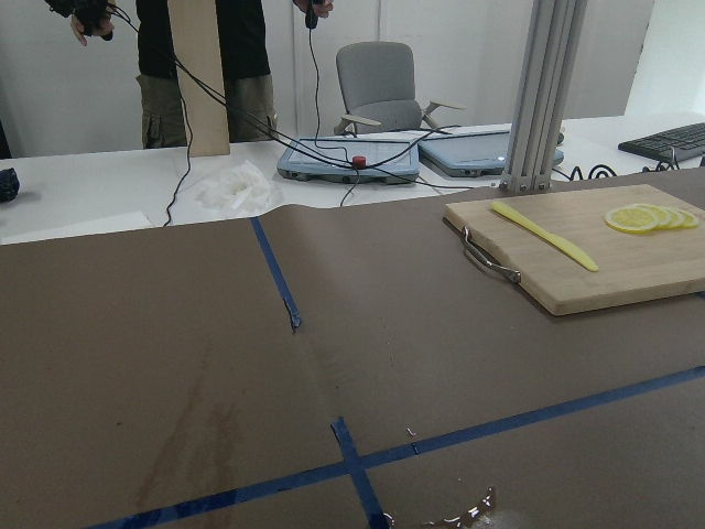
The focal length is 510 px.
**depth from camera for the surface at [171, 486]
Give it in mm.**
The depth is 312 mm.

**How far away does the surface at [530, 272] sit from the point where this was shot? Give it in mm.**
The surface at [530, 272] sits about 510 mm away.

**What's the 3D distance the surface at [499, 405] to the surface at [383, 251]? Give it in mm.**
Roughly 247 mm.

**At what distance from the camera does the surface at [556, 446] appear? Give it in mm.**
Approximately 345 mm.

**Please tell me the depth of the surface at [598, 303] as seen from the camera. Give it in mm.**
The depth is 483 mm.

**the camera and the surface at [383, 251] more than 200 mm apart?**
Yes

